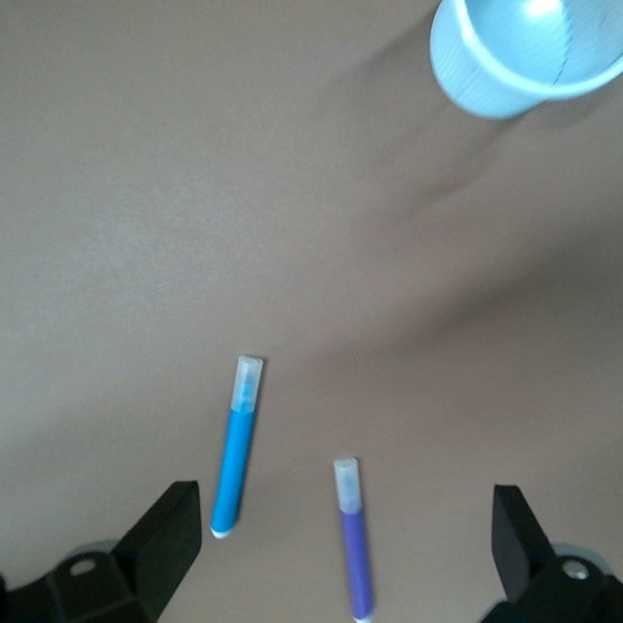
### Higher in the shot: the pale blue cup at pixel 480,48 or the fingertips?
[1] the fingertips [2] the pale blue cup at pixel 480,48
2

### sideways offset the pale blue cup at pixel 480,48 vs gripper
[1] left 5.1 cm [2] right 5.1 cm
2

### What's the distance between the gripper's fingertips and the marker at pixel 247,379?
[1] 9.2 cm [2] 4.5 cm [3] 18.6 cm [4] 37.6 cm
3

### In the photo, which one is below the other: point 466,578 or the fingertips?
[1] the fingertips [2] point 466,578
2

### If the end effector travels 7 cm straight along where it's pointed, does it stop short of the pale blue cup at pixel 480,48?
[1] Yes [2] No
2

